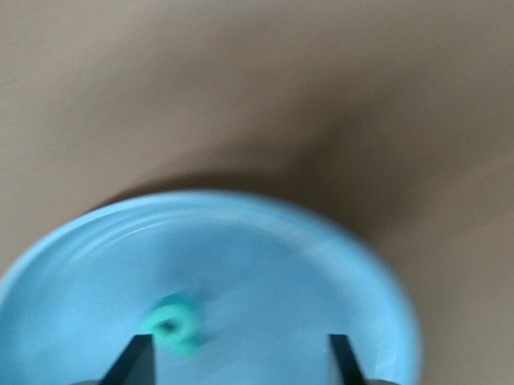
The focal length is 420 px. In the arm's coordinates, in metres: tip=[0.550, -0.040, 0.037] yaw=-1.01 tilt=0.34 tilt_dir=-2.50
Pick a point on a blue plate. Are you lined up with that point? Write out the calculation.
Blue plate: pixel (275, 278)
Where the gripper would land: (242, 298)
Gap right in the picture ≈ 0.015 m
Gap up in the picture ≈ 0.011 m
Picture right, in the arm's axes = (cos(yaw), sin(yaw)) = (cos(-1.01), sin(-1.01)) = (0.532, -0.847)
Picture up, in the arm's axes = (-sin(yaw), cos(yaw)) = (0.847, 0.532)
Move = gap right · picture right + gap up · picture up = 0.015 · (0.532, -0.847) + 0.011 · (0.847, 0.532) = (0.017, -0.007) m
Target = tip + move = (0.550, -0.040) + (0.017, -0.007) = (0.567, -0.047) m
Length of the move = √(0.017² + (-0.007)²) = 0.018 m
Lined up (within 0.02 m)? 0.018 < 0.02, so yes
